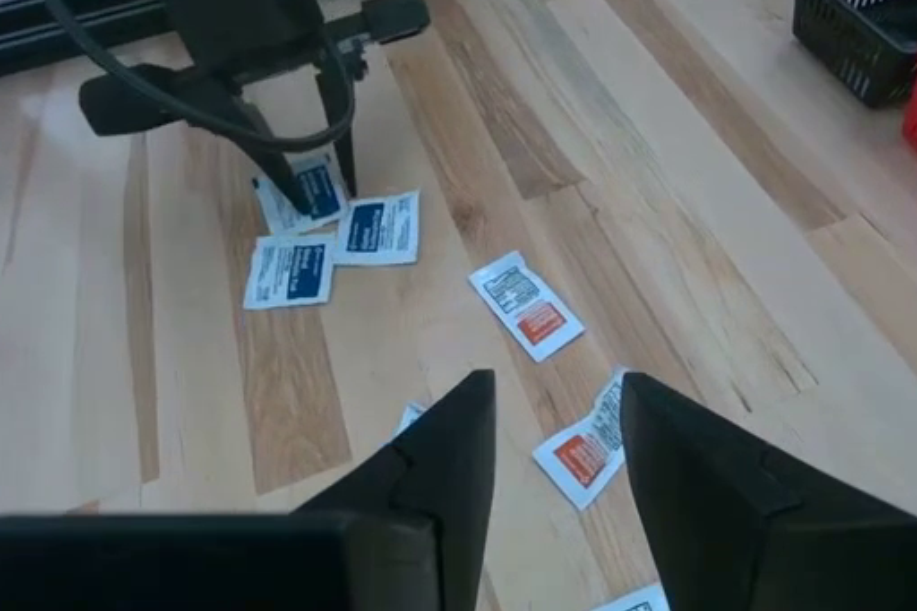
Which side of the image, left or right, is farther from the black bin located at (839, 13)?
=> Left
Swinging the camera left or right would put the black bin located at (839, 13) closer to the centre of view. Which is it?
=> Right
